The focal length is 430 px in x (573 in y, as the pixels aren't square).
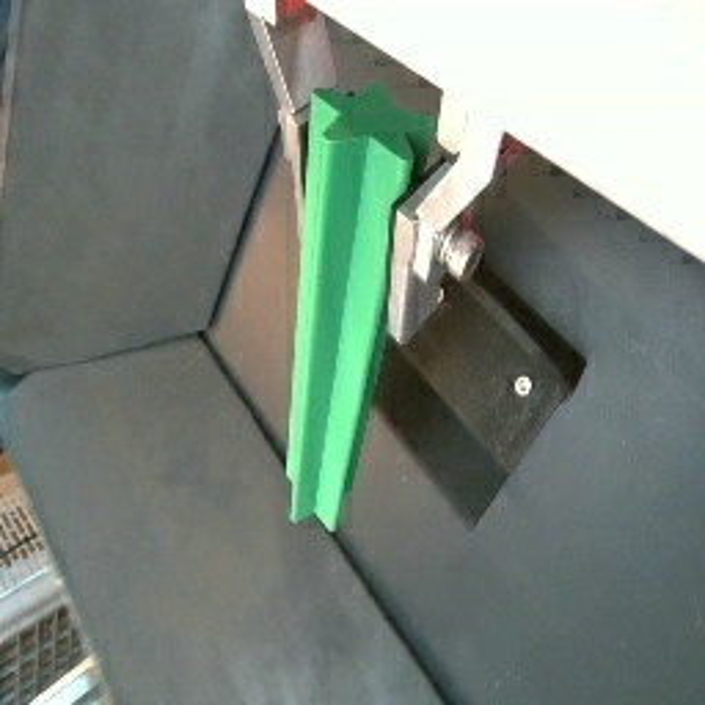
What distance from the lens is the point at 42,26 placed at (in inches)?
13.39

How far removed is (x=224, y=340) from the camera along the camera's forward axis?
1.510 ft

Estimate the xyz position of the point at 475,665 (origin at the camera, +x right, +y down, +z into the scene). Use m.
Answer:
(0.103, 0.185, 0.336)

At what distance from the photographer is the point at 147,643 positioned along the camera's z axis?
0.37 m

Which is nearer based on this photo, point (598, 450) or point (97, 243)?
point (598, 450)

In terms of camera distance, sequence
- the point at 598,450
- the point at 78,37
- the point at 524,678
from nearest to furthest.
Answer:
the point at 598,450, the point at 524,678, the point at 78,37

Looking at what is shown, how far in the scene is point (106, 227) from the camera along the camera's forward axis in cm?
41.1

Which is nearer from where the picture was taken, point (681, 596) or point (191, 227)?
point (681, 596)

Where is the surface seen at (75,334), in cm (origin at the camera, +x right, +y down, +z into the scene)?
(-28.9, -1.4, 45.8)

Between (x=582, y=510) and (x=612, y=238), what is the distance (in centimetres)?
13.3

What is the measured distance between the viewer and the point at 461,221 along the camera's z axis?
0.10m

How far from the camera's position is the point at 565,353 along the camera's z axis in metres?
0.26

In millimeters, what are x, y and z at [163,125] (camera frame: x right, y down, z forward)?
(-159, -150, 376)

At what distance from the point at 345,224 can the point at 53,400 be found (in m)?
0.46

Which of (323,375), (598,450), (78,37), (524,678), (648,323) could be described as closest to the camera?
(323,375)

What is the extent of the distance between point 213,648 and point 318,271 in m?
0.33

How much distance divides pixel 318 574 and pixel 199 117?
321 millimetres

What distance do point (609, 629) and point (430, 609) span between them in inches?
5.06

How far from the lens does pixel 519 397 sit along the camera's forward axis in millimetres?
291

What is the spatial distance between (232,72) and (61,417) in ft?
1.05

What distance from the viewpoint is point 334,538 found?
1.315 feet

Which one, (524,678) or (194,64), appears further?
(194,64)

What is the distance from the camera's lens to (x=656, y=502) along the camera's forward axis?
0.850 feet
